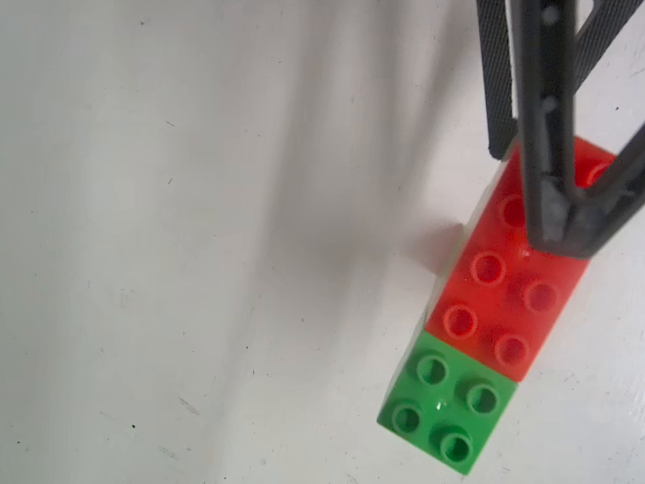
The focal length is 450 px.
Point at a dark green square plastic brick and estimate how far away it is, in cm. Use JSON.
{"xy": [449, 398], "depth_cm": 13.3}
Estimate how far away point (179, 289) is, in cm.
29.8
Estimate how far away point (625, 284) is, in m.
0.247
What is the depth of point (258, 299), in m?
0.288
